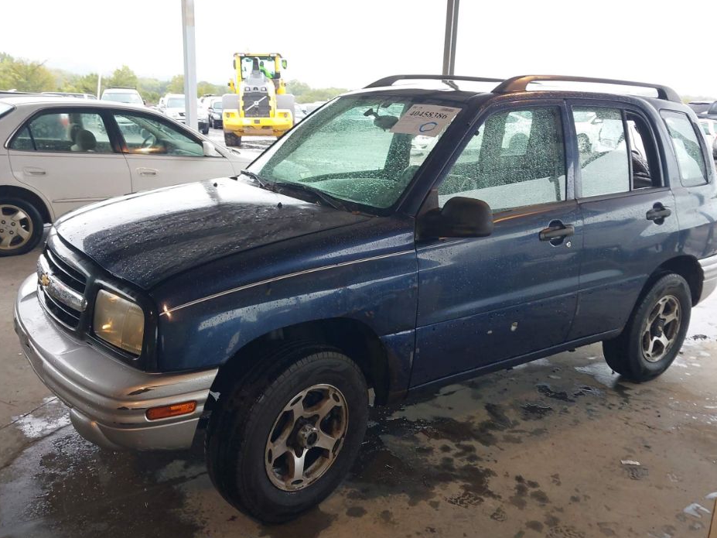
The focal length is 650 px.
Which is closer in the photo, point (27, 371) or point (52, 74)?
point (27, 371)

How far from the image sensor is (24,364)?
3882mm

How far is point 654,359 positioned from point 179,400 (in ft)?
9.95

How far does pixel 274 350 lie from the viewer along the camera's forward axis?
2.47 metres

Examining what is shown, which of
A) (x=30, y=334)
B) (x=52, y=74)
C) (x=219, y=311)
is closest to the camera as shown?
(x=219, y=311)

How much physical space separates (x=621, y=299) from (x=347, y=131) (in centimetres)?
175

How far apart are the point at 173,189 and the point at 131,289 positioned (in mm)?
1224

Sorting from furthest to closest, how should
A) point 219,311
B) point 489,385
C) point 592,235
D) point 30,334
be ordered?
point 489,385, point 592,235, point 30,334, point 219,311

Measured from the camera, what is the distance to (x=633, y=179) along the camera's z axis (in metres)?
3.61

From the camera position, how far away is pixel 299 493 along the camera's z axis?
2612mm

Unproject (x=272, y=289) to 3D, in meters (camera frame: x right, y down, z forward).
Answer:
(-0.31, 0.08, 2.36)

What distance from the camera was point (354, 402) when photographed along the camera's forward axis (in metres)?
2.68

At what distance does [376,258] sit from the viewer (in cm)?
260

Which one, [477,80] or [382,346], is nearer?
[382,346]

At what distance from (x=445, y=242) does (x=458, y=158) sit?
39 centimetres

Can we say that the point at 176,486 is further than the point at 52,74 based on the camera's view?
No

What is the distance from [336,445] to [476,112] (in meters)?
1.58

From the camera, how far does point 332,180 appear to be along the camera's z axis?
10.3 feet

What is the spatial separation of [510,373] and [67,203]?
4.40 m

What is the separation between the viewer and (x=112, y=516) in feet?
8.56

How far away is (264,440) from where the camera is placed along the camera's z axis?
241 centimetres

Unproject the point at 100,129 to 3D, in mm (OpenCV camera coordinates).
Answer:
(-2439, -1318, 6318)

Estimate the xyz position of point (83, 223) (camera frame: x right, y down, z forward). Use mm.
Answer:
(-1209, -200, 2930)
